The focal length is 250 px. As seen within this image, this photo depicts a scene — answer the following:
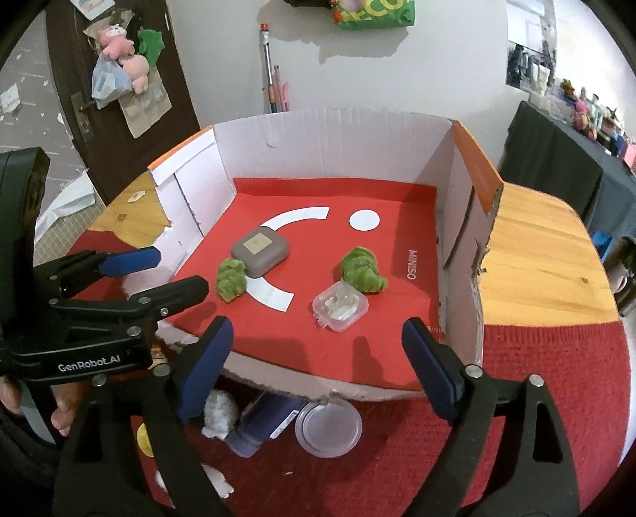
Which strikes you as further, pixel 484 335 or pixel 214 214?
pixel 214 214

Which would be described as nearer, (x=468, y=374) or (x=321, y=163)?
(x=468, y=374)

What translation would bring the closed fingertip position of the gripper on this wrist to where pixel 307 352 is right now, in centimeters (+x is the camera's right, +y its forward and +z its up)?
(-0.8, 3.5, -3.3)

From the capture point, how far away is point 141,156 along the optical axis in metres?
0.98

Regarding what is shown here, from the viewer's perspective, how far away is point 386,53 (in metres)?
0.78

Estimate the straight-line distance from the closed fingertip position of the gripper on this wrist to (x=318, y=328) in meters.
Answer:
0.05

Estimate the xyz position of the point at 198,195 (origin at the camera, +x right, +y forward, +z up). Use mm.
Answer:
(-138, 256, 68)

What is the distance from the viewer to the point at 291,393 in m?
0.10

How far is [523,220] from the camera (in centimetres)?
23.3

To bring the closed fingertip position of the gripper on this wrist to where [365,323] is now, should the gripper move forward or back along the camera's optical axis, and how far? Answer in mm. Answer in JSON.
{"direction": "forward", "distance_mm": 45}

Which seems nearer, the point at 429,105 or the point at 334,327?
the point at 334,327

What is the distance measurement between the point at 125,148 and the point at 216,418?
132.0 cm

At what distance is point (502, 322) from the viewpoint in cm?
15.8

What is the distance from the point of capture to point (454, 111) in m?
0.88

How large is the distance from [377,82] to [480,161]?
42.70 inches

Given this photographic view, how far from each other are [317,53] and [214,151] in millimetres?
1005

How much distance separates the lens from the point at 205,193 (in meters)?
0.27

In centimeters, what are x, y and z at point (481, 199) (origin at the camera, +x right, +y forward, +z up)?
(9.8, 12.0, 3.2)

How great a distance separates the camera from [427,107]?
0.92 m

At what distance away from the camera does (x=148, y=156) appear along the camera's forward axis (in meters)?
1.02

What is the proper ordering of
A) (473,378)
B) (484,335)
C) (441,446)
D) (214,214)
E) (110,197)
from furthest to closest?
1. (110,197)
2. (214,214)
3. (484,335)
4. (441,446)
5. (473,378)

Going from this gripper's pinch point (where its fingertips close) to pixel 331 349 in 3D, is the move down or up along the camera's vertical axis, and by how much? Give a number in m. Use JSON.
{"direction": "down", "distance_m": 0.031}

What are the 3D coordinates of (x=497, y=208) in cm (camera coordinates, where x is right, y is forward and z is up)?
(9.5, 10.1, 2.4)

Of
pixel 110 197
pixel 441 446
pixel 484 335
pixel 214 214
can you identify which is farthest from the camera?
pixel 110 197

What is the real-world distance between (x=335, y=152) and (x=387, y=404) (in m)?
0.24

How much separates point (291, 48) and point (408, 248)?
3.876 feet

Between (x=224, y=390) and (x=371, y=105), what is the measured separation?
1.22 m
